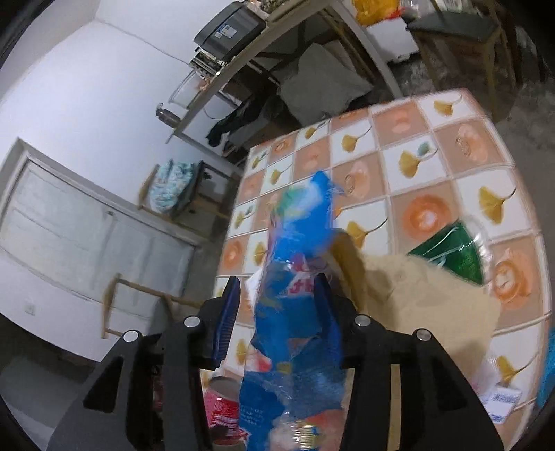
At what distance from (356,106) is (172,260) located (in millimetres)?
1947

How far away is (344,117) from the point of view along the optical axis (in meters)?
0.412

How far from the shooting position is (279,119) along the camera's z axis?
1161mm

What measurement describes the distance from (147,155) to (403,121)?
5.836ft

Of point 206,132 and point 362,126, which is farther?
point 206,132

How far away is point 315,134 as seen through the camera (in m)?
0.461

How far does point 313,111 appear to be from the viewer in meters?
1.142

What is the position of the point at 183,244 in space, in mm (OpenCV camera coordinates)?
(-872, 144, 1909)

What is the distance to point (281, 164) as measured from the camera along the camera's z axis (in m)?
0.513

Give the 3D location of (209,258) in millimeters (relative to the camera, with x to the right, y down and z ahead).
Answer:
(-531, 241, 1680)

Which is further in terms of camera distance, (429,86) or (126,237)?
(126,237)

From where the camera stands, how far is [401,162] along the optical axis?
0.273 metres

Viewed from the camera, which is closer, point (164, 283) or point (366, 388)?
point (366, 388)

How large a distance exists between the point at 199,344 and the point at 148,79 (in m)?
2.366

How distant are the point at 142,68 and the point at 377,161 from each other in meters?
2.377

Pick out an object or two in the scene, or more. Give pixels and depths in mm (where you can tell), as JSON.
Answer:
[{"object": "brown paper bag", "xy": [416, 305]}, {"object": "wooden stool", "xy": [147, 184], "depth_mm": 1438}, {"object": "green wrapper", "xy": [454, 253], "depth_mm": 131}, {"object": "blue plastic wrapper", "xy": [295, 295]}]

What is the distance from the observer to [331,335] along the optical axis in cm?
7.9

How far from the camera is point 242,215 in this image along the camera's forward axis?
0.542m
